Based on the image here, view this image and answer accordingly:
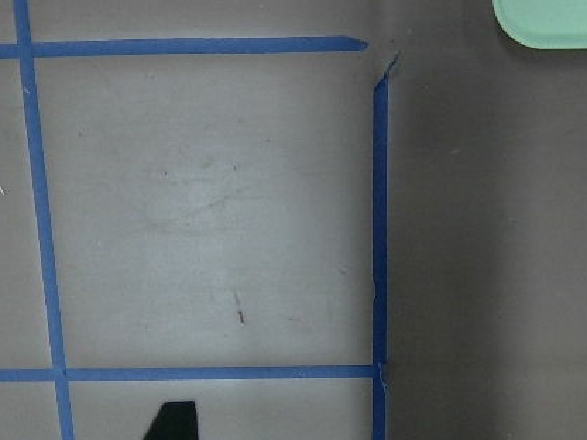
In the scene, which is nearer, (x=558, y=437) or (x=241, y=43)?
(x=241, y=43)

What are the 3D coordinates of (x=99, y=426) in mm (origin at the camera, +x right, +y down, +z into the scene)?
(-150, 160, 525)

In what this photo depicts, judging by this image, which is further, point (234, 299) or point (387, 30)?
point (234, 299)

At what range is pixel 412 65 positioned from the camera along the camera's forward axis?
44.2cm

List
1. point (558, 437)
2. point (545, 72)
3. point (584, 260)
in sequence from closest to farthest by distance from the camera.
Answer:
point (545, 72)
point (584, 260)
point (558, 437)

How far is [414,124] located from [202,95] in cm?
14.7

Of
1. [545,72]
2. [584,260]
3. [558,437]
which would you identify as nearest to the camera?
[545,72]

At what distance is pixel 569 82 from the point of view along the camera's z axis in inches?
17.21

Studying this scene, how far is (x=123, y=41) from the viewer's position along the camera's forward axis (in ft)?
1.486

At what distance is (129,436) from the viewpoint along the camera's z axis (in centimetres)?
52.5

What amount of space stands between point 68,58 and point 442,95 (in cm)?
25.7

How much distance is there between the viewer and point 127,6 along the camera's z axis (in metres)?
0.447

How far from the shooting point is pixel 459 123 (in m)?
0.449

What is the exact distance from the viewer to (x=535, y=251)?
18.38 inches

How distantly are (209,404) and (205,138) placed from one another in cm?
20.4

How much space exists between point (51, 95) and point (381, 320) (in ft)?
0.929

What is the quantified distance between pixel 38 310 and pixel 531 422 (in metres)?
0.381

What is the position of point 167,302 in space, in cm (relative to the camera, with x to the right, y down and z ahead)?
(-9.3, 6.1, 49.6)

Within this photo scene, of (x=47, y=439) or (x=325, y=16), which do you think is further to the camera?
(x=47, y=439)

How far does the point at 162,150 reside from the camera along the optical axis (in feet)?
1.537

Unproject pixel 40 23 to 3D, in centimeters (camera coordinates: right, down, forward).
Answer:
(-17.1, -13.3, 45.5)

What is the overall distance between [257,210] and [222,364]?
0.123 meters

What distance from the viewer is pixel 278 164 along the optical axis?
46.5cm
